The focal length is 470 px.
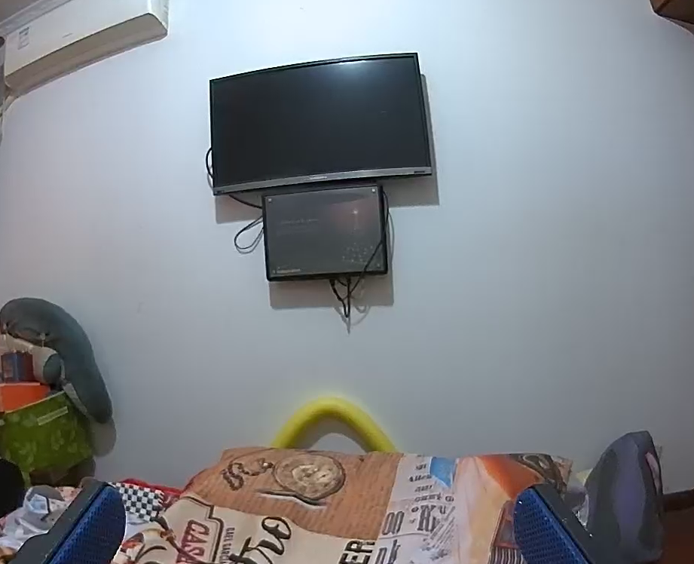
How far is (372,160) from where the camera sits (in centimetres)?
147.3

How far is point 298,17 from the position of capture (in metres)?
1.560

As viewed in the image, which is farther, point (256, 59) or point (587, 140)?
point (256, 59)

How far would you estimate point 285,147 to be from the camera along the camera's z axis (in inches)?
59.15

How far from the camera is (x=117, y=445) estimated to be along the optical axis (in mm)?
1655

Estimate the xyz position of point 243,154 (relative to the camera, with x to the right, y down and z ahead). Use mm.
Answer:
(-340, -440, 1518)

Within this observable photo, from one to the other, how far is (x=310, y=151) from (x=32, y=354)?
1265 mm

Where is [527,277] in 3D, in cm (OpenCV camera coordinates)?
(60.3, -3.2, 148.2)

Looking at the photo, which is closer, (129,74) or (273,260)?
(273,260)

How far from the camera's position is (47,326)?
1.504m

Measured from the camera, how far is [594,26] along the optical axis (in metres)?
1.432

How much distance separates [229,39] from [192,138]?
42.5cm

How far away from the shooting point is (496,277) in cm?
149.5

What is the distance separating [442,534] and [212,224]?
1.311 metres

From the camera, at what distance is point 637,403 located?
4.706 ft

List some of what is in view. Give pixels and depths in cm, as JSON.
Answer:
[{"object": "white boxy air conditioner", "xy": [81, 38], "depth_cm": 150.8}, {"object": "green patterned fabric bin", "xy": [28, 441], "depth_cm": 127.7}, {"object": "grey plush toy", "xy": [65, 350], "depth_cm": 151.7}]

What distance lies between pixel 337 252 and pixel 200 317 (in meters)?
0.553
